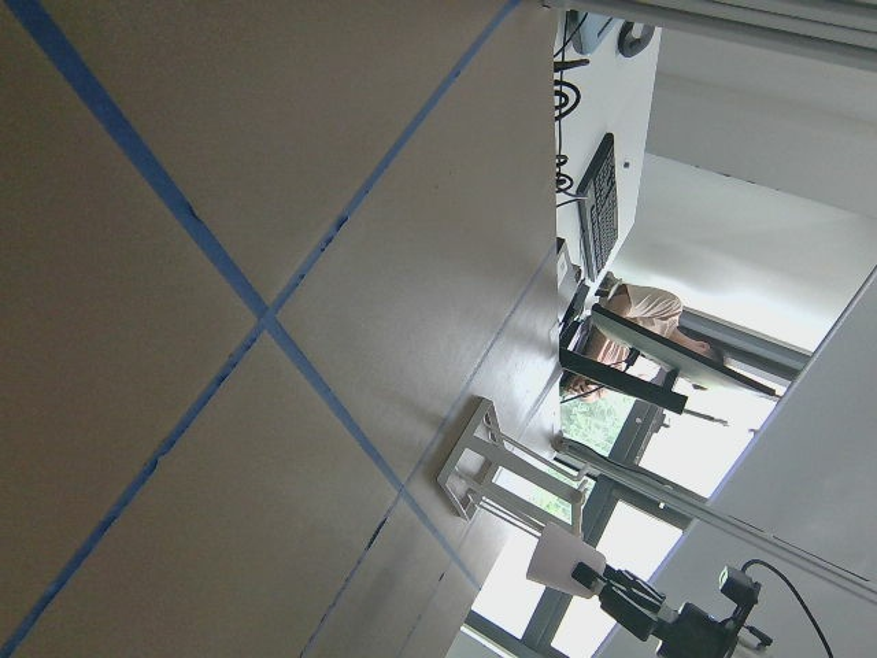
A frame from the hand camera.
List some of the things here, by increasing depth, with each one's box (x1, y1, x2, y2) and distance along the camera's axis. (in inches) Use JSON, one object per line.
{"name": "black computer monitor", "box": [591, 304, 776, 396], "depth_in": 43.4}
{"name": "tape roll", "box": [618, 22, 655, 58], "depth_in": 44.6}
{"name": "black keyboard", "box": [576, 133, 618, 280], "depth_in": 52.4}

